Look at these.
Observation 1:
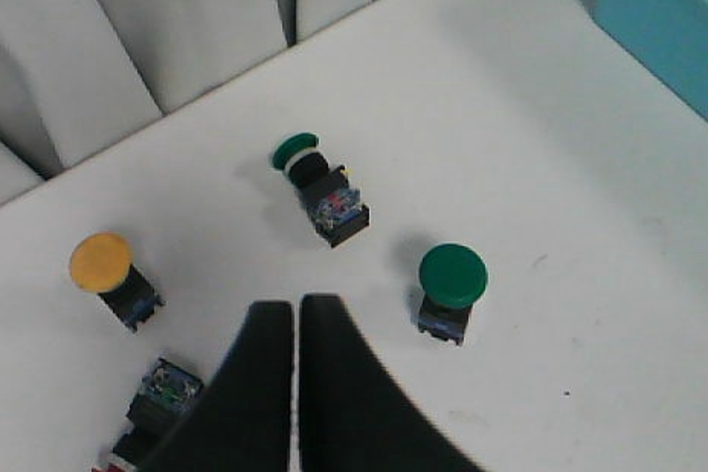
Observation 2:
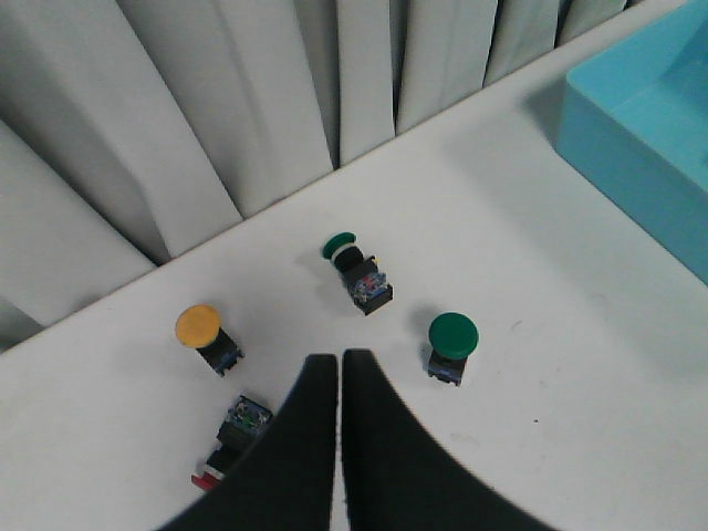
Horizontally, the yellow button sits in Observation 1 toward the left.
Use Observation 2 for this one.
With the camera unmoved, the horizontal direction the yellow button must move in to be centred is right.
